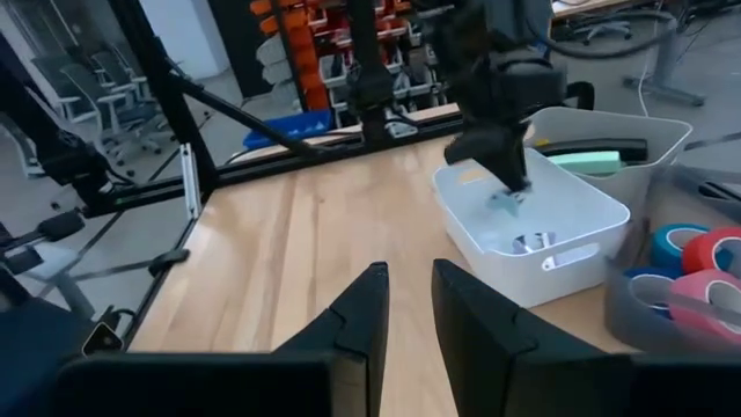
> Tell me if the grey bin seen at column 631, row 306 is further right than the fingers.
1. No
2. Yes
2
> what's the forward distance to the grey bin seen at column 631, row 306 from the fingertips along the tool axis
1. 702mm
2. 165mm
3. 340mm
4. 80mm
2
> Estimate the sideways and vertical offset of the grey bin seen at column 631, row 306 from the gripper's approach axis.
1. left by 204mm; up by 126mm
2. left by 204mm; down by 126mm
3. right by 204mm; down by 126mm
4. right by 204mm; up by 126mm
3
